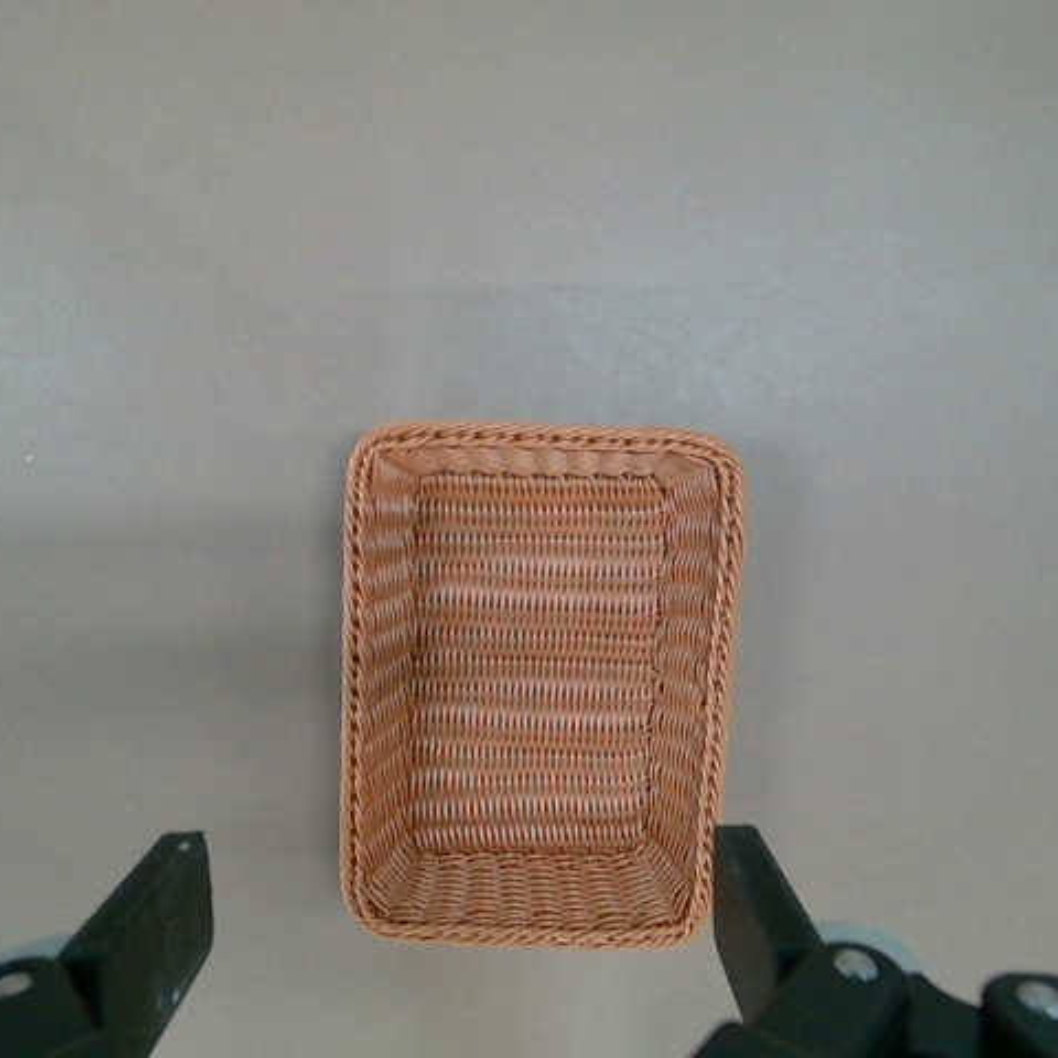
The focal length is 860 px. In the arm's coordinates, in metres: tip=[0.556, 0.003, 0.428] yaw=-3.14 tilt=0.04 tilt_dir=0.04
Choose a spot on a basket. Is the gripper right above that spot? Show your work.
Basket: at (541, 682)
Going straight down, the gripper lands at: (520, 548)
Offset right in the image ≈ 0.013 m
Offset up in the image ≈ -0.094 m
Image right, in the arm's axes = (cos(yaw), sin(yaw)) = (cos(-3.14), sin(-3.14)) = (-1.000, -0.002)
Image up, in the arm's axes = (-sin(yaw), cos(yaw)) = (0.002, -1.000)
Move = offset right × image right + offset up × image up = 0.013 × (-1.000, -0.002) + (-0.094) × (0.002, -1.000) = (-0.013, 0.094) m
Goal = tip + move = (0.556, 0.003) + (-0.013, 0.094) = (0.543, 0.097) m
Length of the move = √((-0.013)² + 0.094²) = 0.095 m
Lined up (within 0.02 m)? 0.095 ≥ 0.02, so no
